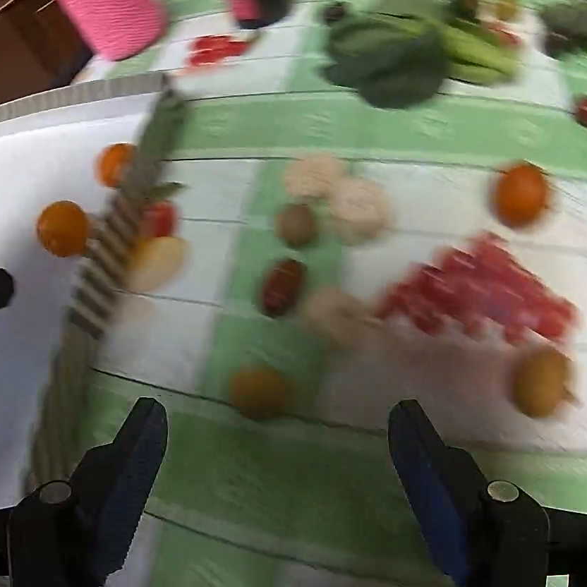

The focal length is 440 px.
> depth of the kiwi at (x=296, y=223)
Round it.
About 20 centimeters.
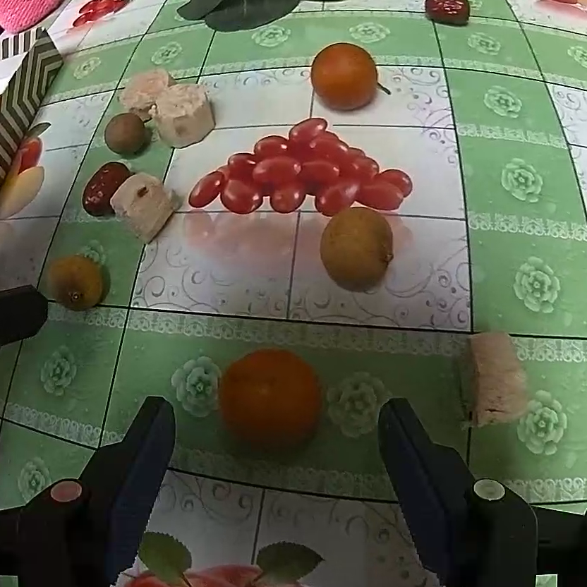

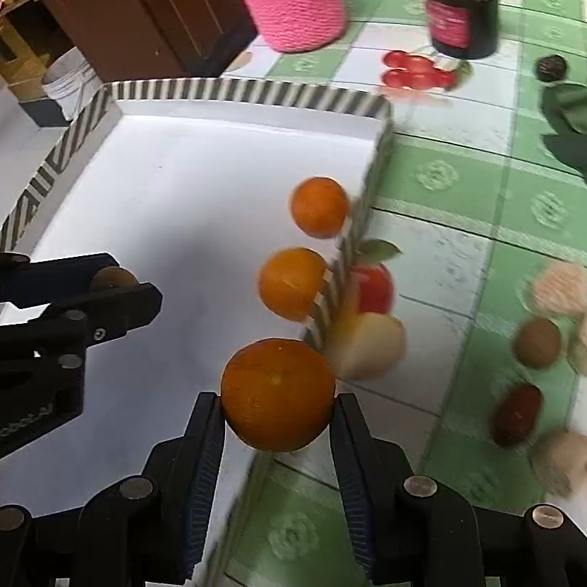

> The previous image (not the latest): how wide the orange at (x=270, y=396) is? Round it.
About 3 centimeters.
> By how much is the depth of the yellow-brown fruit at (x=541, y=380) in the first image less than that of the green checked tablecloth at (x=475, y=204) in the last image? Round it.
7 centimeters.
